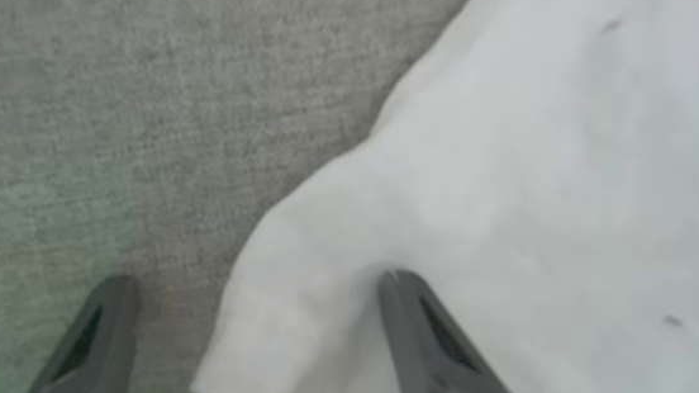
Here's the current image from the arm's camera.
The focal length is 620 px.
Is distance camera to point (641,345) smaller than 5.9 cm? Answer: no
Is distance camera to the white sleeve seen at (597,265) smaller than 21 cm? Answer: yes
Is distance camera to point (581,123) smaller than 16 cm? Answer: yes
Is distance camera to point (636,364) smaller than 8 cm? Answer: no
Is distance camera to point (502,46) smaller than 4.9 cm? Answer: no
